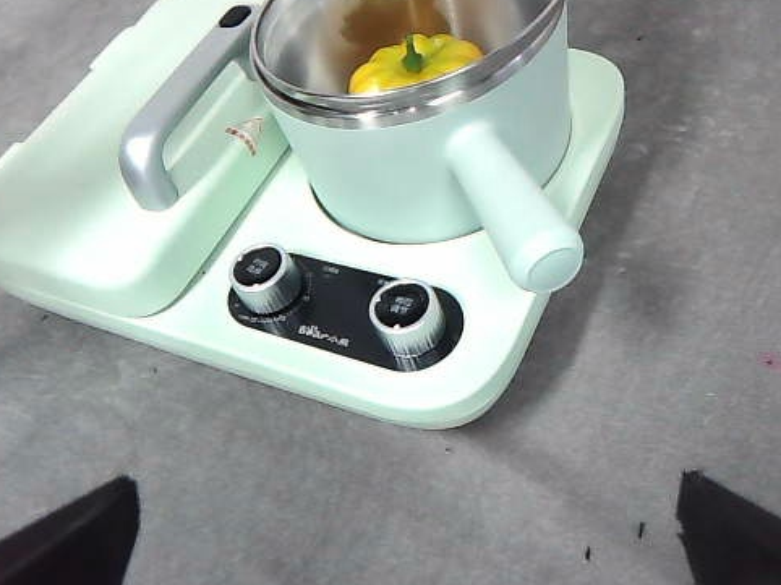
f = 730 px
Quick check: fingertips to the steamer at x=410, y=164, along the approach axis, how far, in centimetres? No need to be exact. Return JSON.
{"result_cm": 24}
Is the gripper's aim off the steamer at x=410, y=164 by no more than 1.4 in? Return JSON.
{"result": true}
